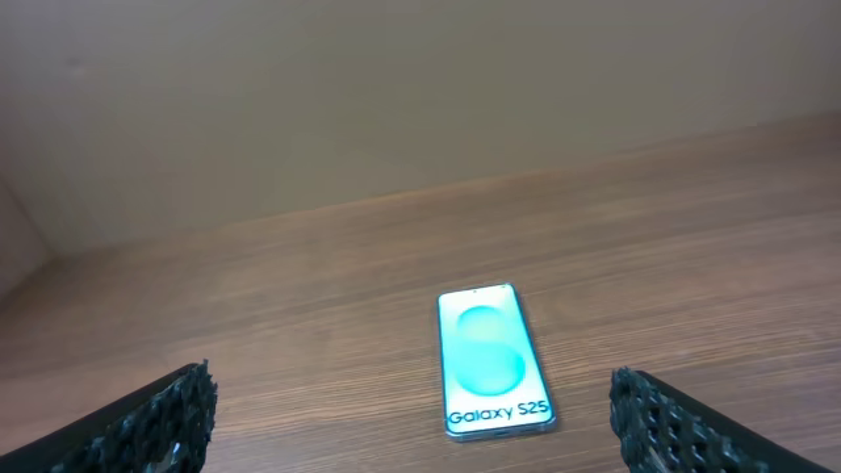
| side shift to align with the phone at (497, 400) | Right 0.05 metres |
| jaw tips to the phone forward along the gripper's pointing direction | 0.14 metres |
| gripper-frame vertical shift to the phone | Down 0.15 metres |
